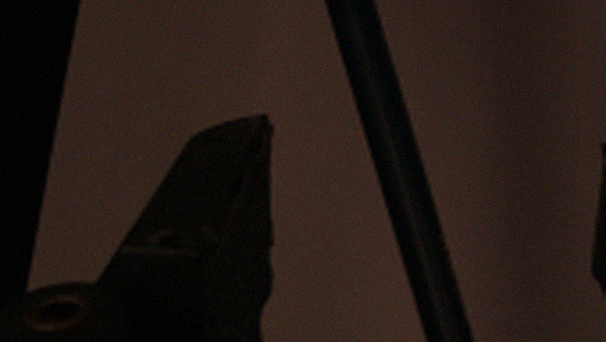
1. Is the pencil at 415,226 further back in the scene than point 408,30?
no
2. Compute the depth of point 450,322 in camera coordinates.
101 millimeters
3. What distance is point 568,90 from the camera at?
222 millimeters
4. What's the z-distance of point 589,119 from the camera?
218 millimeters
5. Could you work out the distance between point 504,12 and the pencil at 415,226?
146 millimeters
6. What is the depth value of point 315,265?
214 millimeters
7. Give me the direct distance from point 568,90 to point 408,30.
52 millimeters
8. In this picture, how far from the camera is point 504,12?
233 millimeters
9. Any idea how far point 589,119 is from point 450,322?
137 millimeters
